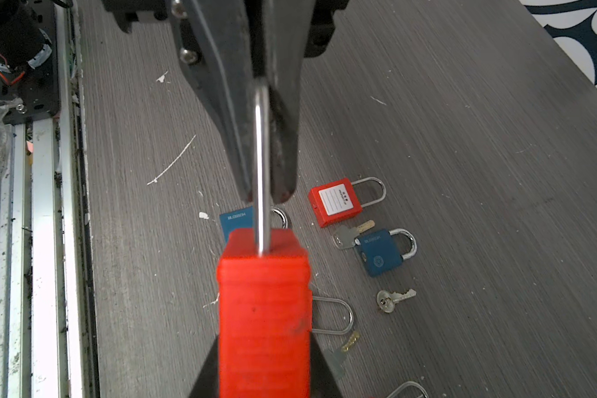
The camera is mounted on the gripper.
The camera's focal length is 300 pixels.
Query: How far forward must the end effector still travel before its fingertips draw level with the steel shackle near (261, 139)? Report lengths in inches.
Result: 0.5 in.
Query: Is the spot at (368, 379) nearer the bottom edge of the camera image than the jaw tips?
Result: Yes.
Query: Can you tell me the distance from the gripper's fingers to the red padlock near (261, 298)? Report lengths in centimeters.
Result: 3.8 cm.
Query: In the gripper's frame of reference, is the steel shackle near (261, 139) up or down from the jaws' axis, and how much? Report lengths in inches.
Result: 2.4 in up.
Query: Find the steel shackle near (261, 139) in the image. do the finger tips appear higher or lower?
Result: Lower.
